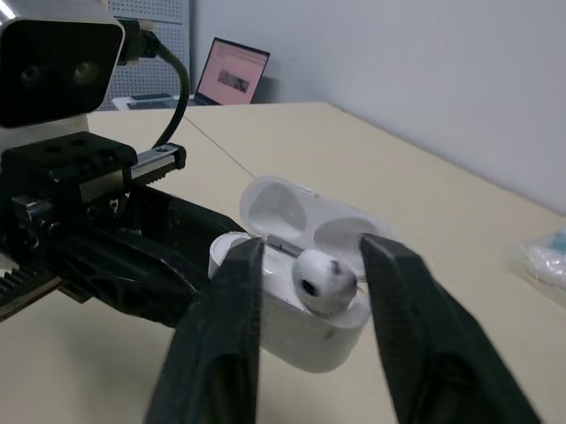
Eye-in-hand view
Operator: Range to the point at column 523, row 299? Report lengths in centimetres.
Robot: Somewhere near 32.9 centimetres.
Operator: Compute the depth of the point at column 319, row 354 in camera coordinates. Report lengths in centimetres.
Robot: It's roughly 9.4 centimetres from the lens.
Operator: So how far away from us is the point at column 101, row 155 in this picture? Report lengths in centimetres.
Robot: Roughly 12.5 centimetres from the viewpoint.
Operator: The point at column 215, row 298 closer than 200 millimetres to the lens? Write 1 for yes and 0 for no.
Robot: 1
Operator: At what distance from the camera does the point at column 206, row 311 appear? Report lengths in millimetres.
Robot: Around 64 millimetres.
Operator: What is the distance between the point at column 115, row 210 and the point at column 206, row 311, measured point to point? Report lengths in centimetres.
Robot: I'd say 9.1 centimetres.
